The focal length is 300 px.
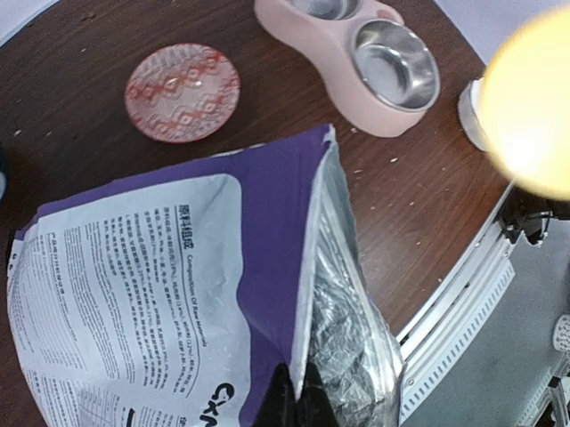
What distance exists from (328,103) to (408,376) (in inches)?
15.46

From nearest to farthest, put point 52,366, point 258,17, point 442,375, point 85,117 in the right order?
point 52,366 < point 85,117 < point 258,17 < point 442,375

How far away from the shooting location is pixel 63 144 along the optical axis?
0.912 ft

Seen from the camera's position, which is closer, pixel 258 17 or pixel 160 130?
pixel 160 130

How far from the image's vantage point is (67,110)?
0.28 meters

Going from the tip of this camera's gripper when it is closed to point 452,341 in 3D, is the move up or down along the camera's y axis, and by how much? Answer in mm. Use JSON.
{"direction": "down", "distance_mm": 129}

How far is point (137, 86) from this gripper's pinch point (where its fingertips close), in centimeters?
30.5

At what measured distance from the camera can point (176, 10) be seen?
323mm

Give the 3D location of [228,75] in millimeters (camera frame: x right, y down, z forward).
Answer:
(-69, -157, 287)

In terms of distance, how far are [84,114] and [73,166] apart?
0.07m

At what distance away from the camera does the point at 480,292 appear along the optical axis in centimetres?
41.4

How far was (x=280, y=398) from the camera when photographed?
0.07 metres

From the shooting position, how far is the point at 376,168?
378mm

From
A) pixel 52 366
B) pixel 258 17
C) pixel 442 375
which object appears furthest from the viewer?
pixel 442 375

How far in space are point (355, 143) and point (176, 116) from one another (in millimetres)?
223

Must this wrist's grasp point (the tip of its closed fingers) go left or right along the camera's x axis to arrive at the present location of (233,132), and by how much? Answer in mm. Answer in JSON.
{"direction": "left", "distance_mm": 70}

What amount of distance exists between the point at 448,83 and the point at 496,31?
9.08 inches

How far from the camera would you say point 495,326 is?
42.1 centimetres

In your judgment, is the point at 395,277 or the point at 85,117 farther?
the point at 395,277

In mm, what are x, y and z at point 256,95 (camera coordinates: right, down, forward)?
(-45, -156, 343)

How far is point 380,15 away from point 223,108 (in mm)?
274

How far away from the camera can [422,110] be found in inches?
13.36

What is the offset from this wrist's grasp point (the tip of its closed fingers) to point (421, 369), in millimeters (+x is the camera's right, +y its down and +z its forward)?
(187, 161, 282)

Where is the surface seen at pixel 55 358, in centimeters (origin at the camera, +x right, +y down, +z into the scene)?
(-21.4, 12.2, 19.3)

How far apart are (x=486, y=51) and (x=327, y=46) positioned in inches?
17.73

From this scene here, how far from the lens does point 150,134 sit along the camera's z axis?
25.6cm

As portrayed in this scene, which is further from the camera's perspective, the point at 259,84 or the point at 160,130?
the point at 259,84
